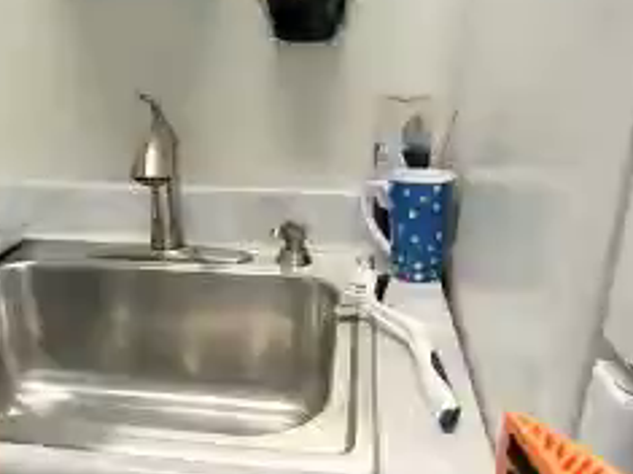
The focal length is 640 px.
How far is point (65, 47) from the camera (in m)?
0.994
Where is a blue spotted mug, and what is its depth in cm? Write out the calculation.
Pixel: (416, 195)
Endpoints: (401, 278), (410, 168)
Size in pixels = sqrt((410 - 401)^2 + (278 - 168)^2) = 110 px
True size: about 14.6 cm
Depth = focal length * true size / size in pixels = 640 * 14.6 / 110 = 84.9 cm
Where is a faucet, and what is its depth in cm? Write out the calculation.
Pixel: (157, 154)
Endpoints: (150, 94), (162, 250)
Size in pixels = sqrt((162 - 150)^2 + (250 - 94)^2) = 156 px
True size: about 23.8 cm
Depth = focal length * true size / size in pixels = 640 * 23.8 / 156 = 97.6 cm
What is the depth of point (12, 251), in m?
1.002
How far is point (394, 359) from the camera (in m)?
0.666
